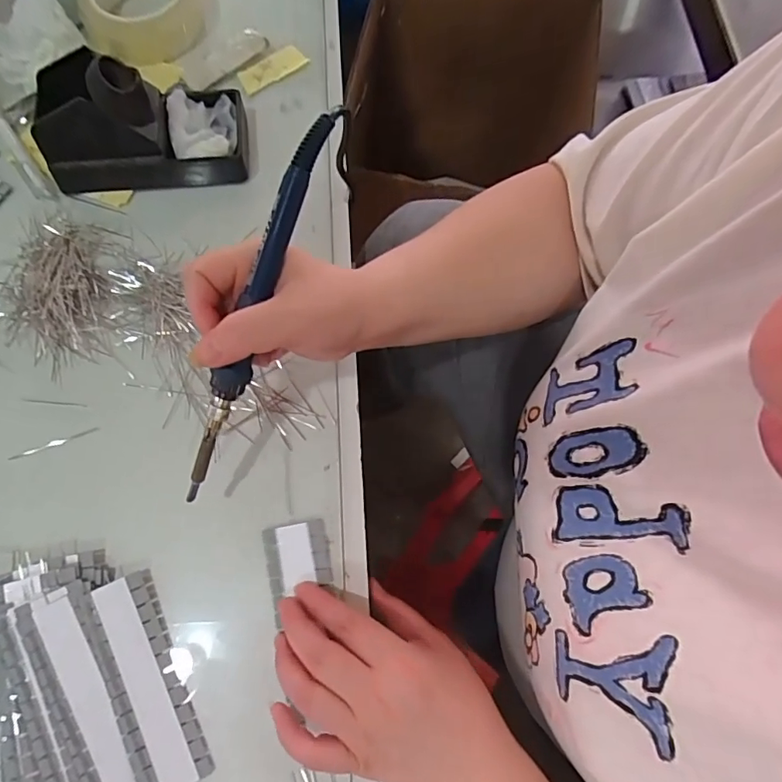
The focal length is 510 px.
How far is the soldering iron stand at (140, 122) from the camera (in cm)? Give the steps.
Opposite edges: (32, 123), (247, 124)
Real span ≈ 16.4 cm
Apparent span = √((247 - 32)² + (124 - 123)²) = 215 px
Distance = focal length · real span / apparent span = 510 · 16.4 / 215 = 38.9 cm
